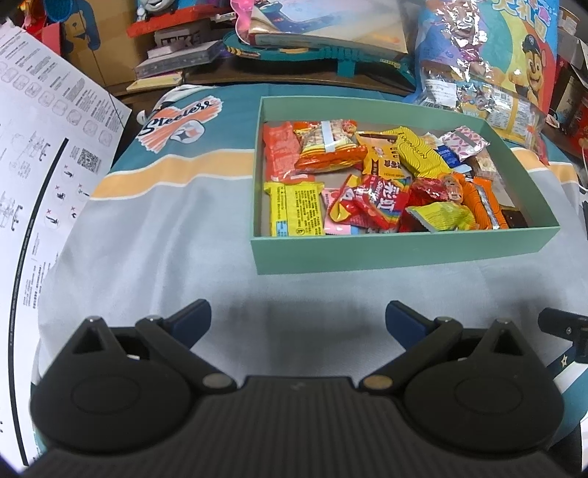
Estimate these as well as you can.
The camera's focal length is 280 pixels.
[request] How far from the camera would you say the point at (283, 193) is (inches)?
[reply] Estimated at 11.0 inches.
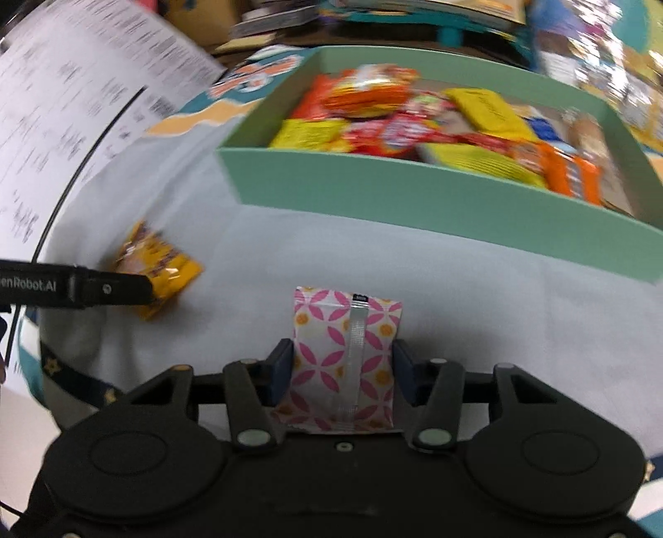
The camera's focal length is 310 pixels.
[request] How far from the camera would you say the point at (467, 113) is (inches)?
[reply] Estimated at 10.4 inches.
